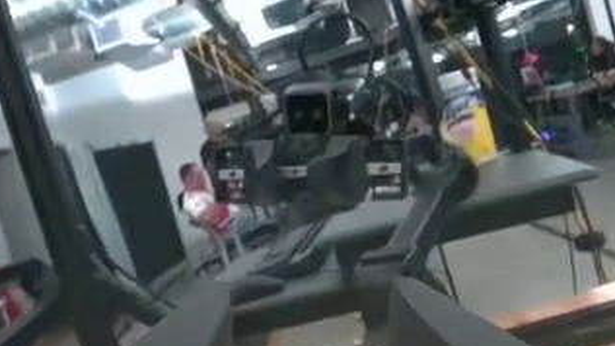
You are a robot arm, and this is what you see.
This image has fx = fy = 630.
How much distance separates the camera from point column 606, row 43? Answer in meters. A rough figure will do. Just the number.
4.89

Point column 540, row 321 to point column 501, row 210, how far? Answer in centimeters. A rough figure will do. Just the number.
26

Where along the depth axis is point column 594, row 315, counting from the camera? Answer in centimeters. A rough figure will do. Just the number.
77

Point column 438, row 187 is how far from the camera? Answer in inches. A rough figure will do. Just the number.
32

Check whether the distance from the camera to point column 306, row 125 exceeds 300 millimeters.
Yes.

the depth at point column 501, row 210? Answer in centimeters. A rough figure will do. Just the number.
103

